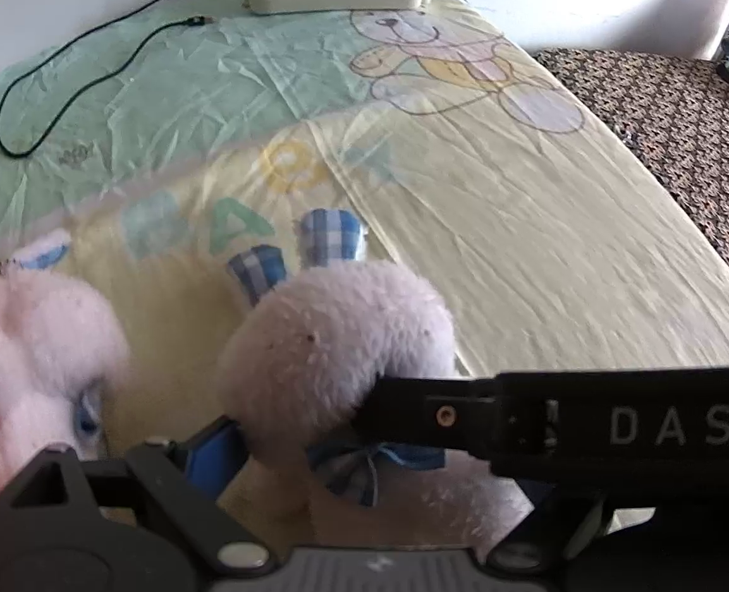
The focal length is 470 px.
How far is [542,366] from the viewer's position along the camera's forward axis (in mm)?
203

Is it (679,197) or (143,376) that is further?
(679,197)

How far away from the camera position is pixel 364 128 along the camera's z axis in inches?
11.28

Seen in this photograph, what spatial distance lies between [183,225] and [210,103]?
0.12 metres

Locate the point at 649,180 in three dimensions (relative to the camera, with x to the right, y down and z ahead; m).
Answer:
(0.196, -0.081, 0.278)

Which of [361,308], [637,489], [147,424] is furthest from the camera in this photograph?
[147,424]

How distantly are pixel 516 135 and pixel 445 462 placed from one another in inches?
9.55

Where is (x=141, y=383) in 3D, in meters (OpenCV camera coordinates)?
(-0.100, 0.038, 0.192)

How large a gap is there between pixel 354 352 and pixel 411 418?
24 millimetres

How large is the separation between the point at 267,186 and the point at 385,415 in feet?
0.59

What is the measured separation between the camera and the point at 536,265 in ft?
0.77

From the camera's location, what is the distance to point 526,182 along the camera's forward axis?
26.7 cm

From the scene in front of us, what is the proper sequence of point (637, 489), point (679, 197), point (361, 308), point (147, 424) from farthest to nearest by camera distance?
point (679, 197), point (147, 424), point (361, 308), point (637, 489)

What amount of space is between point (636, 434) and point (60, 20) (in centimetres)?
58.1

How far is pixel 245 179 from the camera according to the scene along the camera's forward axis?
260mm

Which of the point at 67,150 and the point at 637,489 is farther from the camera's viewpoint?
the point at 67,150

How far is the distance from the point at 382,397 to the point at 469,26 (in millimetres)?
394

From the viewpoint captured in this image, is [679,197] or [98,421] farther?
[679,197]

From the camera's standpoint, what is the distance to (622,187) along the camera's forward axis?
27.0 cm

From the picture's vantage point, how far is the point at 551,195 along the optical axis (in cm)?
26.2

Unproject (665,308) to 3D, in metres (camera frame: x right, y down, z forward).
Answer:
(0.165, 0.006, 0.222)

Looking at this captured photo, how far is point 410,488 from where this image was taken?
121 mm

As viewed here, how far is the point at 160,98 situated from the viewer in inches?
12.16
